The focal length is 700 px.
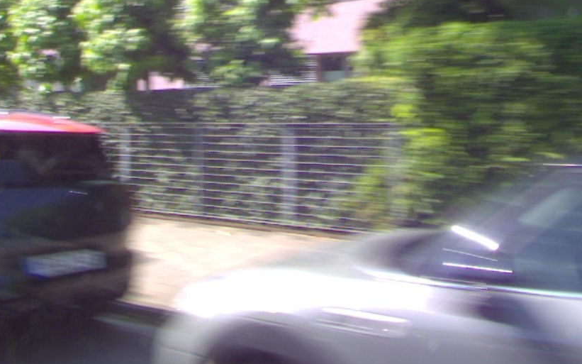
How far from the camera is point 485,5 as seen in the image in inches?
405

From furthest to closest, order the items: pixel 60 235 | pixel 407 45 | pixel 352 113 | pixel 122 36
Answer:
pixel 122 36
pixel 352 113
pixel 407 45
pixel 60 235

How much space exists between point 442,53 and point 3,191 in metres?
4.58

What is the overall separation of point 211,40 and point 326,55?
7.45 metres

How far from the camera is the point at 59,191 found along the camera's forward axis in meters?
4.51

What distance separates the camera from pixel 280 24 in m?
9.44

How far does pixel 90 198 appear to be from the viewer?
185 inches

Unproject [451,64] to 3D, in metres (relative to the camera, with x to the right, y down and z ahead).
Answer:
(1.68, -1.17, 7.14)

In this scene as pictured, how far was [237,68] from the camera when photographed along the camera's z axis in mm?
9103

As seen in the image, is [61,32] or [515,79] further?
[61,32]

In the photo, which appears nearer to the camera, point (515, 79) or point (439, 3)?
point (515, 79)

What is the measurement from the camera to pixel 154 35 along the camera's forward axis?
10.2 meters

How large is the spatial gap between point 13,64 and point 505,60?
953 cm

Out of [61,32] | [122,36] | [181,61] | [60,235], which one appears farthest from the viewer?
[61,32]

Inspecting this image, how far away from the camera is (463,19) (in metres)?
8.82

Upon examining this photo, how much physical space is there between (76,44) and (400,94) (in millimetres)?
5967

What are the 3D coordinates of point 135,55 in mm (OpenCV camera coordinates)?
(-2240, -1765, 10035)

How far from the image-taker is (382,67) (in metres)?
8.40

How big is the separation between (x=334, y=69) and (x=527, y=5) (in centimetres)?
792

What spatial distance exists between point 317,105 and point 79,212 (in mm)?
4271

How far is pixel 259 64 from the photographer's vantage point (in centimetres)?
919

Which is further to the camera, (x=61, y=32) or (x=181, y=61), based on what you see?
(x=61, y=32)

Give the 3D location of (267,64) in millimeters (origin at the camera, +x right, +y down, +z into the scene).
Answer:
(-311, -1529, 9315)
